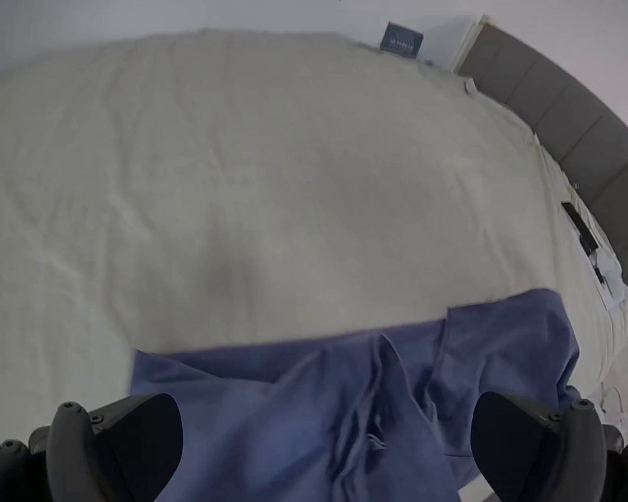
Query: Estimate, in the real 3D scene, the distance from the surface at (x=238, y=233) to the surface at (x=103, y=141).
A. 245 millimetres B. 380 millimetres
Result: A
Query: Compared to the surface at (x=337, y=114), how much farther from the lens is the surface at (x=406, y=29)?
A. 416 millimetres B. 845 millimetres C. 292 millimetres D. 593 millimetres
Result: A
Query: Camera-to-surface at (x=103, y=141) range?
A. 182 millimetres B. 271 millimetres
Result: B
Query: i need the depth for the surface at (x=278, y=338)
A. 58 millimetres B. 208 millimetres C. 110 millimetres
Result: B
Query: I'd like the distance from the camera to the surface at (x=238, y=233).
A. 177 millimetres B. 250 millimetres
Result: B
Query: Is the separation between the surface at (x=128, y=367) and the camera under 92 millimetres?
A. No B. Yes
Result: A
